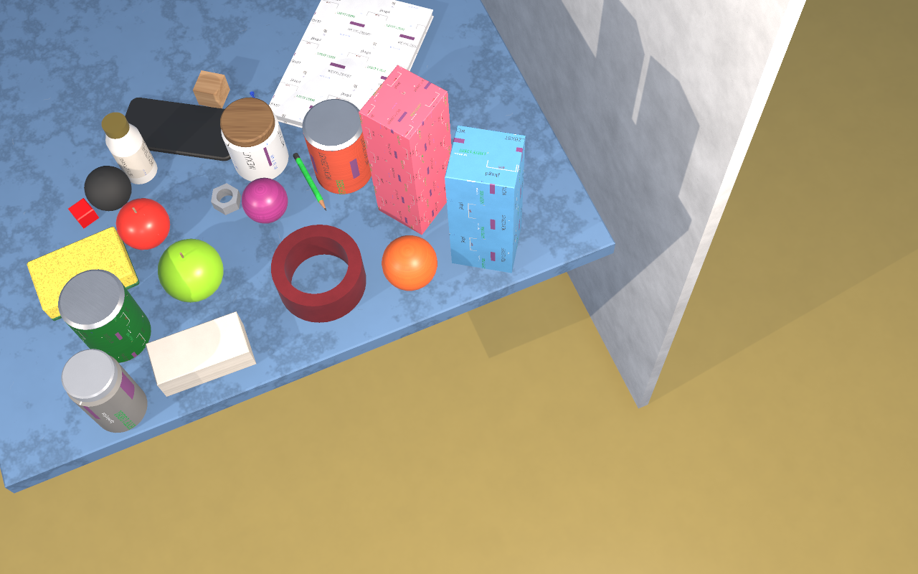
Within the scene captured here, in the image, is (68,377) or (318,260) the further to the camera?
(318,260)

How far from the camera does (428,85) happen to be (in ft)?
3.820

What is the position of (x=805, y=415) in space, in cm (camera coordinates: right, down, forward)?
(64.7, 23.9, 199.9)

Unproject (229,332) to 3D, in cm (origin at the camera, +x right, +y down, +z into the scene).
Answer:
(-26.6, 5.3, 123.8)

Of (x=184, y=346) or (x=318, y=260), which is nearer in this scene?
(x=184, y=346)

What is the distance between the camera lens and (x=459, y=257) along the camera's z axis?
1.296 metres

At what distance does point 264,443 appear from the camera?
2009 mm

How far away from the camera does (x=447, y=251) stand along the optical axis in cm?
132.1

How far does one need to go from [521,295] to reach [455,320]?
141 mm

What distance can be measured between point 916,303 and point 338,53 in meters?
1.288

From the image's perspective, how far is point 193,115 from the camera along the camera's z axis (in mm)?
1409

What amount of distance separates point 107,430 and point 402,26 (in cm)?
65.3

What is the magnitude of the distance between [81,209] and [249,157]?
0.737 feet

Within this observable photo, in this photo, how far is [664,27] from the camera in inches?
49.45

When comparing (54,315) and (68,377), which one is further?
(54,315)

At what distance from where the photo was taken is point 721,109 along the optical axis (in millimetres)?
1193

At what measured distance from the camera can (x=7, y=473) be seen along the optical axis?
3.995 ft
